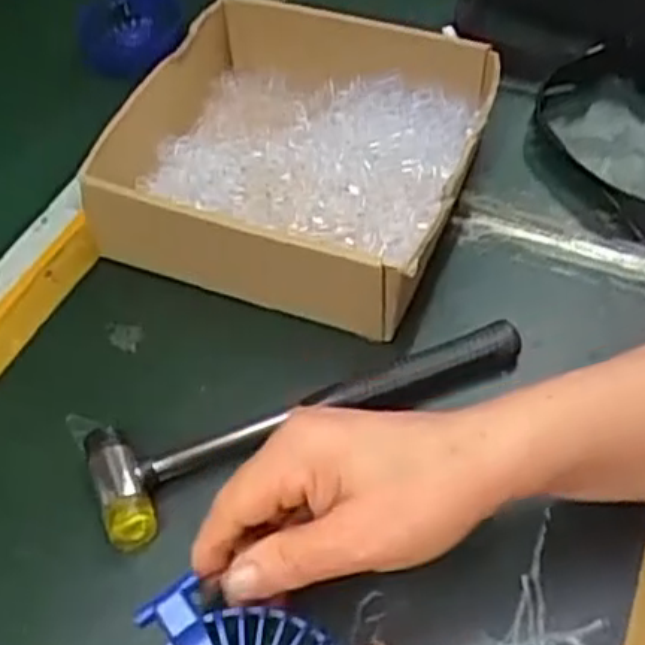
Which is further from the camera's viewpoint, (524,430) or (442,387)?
(442,387)

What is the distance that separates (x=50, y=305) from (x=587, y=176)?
0.35 m

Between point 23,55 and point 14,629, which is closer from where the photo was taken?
point 14,629

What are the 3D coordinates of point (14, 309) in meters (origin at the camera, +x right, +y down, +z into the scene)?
(-0.183, -0.008, 0.530)

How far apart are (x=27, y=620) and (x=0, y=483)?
78 millimetres

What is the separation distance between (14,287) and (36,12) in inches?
8.74

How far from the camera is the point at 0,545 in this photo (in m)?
0.44

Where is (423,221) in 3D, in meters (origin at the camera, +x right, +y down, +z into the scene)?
(0.062, -0.062, 0.554)

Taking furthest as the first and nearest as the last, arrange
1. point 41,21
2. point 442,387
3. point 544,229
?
point 41,21, point 544,229, point 442,387

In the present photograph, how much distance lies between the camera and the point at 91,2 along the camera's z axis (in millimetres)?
667

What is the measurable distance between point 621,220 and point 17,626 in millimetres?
412

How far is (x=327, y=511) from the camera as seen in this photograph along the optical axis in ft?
1.18

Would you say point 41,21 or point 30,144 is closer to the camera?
point 41,21

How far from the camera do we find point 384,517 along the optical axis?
13.85 inches

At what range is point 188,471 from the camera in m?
0.45

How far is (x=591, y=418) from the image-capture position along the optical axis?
1.248 feet

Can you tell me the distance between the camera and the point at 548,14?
0.68 m

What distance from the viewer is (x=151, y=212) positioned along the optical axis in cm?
49.4

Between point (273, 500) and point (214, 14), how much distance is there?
1.153ft

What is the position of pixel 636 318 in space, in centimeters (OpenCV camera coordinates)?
(17.8, -0.2, 51.7)

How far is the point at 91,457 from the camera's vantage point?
1.465 feet

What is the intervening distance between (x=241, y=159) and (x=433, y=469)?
29.6 cm

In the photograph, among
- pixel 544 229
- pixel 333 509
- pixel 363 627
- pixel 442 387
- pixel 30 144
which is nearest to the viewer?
pixel 333 509
